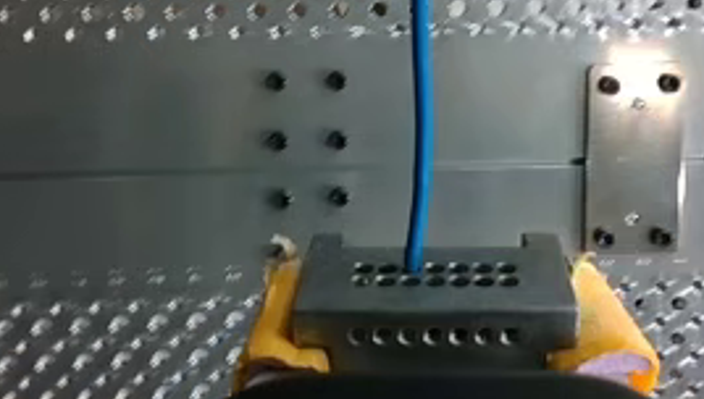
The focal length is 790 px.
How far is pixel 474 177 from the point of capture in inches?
16.12

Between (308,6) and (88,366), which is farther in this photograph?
(88,366)

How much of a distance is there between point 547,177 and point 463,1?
0.101m

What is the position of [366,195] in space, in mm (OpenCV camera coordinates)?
(8, -2, 414)

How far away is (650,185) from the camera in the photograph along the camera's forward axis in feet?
1.317

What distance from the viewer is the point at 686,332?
0.422 meters

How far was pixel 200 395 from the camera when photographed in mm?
441

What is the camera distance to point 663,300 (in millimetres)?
419

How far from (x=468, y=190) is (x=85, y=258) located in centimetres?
20.2

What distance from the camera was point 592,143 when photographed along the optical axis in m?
0.399

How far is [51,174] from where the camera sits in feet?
1.374

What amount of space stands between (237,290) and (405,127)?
4.89 inches

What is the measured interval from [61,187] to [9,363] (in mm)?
102

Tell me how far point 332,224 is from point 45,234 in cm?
14.6

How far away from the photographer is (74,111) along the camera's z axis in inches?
16.16

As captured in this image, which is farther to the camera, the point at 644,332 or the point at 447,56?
the point at 644,332

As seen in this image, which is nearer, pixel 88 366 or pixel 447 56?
pixel 447 56

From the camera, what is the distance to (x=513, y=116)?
1.319 ft

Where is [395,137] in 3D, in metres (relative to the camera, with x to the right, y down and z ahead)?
(0.022, -0.032, 0.407)

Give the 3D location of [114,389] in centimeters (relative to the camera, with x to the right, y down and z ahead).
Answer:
(-12.6, 10.2, 44.0)

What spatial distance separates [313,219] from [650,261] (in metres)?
0.181
